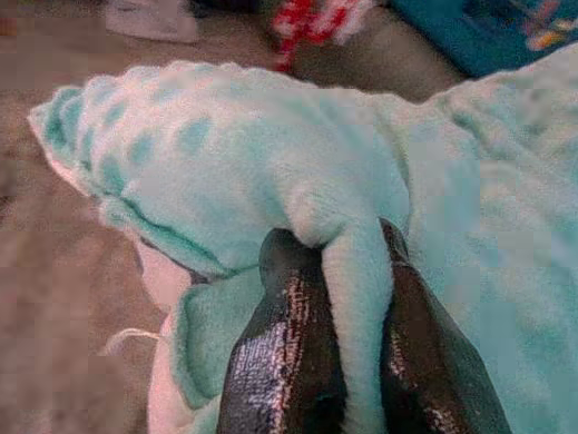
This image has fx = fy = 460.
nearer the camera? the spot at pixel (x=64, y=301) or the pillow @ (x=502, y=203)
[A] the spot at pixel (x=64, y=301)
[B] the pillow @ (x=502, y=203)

[B] the pillow @ (x=502, y=203)

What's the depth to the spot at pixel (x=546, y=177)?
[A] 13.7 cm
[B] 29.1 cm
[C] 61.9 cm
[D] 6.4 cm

[A] 13.7 cm

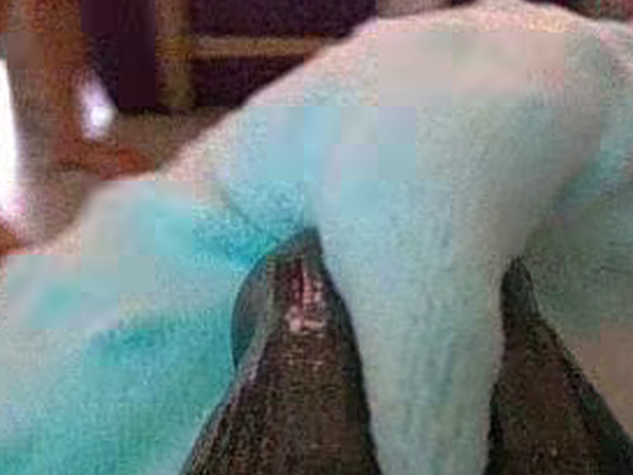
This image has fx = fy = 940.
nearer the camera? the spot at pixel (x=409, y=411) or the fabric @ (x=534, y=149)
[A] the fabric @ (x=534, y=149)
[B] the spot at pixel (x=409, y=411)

[B] the spot at pixel (x=409, y=411)

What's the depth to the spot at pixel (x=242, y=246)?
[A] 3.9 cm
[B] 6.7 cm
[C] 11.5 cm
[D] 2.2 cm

[C] 11.5 cm

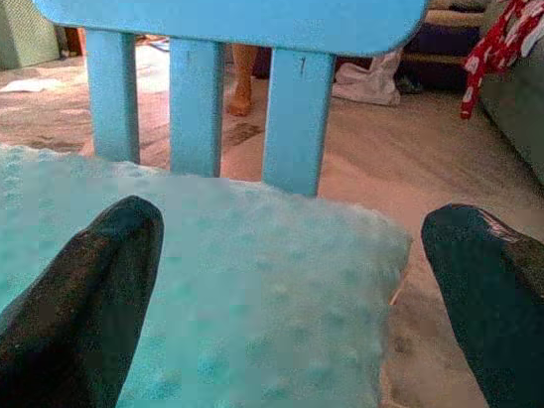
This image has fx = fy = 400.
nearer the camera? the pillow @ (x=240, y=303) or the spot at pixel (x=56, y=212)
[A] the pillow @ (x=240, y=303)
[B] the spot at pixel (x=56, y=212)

[A] the pillow @ (x=240, y=303)

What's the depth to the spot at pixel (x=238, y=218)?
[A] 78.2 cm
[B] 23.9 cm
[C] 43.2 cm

[B] 23.9 cm

